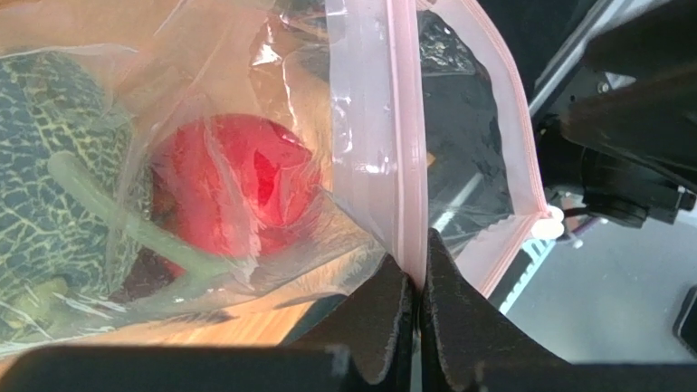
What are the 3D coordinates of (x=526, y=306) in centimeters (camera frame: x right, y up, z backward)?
(17.0, -10.5, -54.8)

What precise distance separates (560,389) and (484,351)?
4.6 centimetres

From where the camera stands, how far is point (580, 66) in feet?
1.676

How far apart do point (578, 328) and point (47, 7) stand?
539 millimetres

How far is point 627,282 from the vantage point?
626mm

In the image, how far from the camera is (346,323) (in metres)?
0.088

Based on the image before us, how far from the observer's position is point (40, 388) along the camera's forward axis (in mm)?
35

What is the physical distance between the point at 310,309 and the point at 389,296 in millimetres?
347

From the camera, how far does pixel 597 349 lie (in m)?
0.621

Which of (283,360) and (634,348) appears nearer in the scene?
(283,360)

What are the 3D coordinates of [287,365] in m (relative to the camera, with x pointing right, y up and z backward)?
(-0.003, -0.009, -0.034)

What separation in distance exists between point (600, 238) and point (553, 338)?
11.3cm

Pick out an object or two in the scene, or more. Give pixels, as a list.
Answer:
- red tomato (235, 184)
- white slider (544, 227)
- pink zip strip (403, 105)

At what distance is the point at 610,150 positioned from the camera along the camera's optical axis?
17.1 centimetres

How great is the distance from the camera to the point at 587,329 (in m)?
0.605

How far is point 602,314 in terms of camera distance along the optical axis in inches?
24.14

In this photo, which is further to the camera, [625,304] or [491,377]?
[625,304]

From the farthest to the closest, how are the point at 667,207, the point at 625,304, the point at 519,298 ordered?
1. the point at 625,304
2. the point at 519,298
3. the point at 667,207
